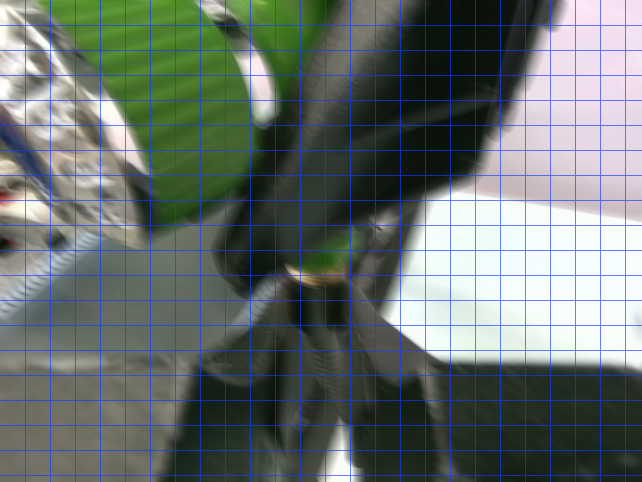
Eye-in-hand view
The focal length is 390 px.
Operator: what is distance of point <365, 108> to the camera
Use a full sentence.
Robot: Point <365, 108> is at a depth of 9.3 cm.
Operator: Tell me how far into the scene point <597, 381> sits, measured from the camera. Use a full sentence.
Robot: From the viewpoint of this photo, point <597, 381> is 3.3 cm away.
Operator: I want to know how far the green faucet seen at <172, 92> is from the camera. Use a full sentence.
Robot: The image puts the green faucet seen at <172, 92> at a depth of 5.6 cm.
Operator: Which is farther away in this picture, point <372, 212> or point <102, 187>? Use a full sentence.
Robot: Measured from the camera, the farther of point <372, 212> and point <102, 187> is point <372, 212>.
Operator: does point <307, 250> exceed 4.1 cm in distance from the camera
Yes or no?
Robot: yes
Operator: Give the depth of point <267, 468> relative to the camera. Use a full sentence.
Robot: The distance between the lens and point <267, 468> is 6.9 cm.
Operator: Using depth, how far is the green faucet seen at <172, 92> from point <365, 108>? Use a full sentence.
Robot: The green faucet seen at <172, 92> and point <365, 108> sit about 4.9 cm from each other.
